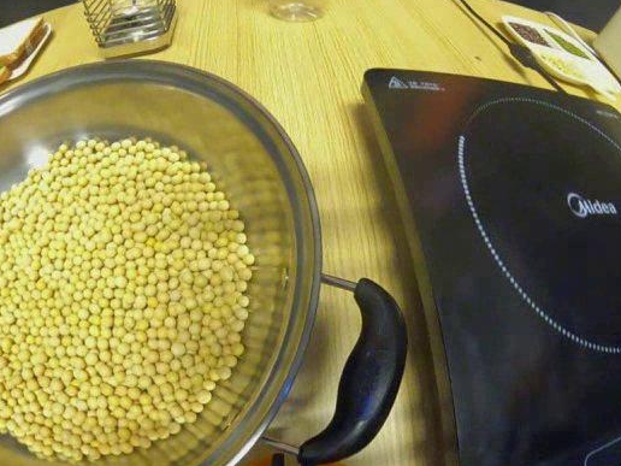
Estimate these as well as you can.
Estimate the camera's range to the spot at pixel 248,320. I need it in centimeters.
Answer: roughly 19.1 cm
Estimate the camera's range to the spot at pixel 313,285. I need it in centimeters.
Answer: roughly 14.1 cm
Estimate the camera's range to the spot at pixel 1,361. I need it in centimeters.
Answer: roughly 16.2 cm
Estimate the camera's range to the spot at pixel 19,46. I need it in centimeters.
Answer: roughly 29.8 cm
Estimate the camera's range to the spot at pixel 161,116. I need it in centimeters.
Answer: roughly 22.9 cm
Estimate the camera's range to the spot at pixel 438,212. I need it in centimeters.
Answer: roughly 19.4 cm
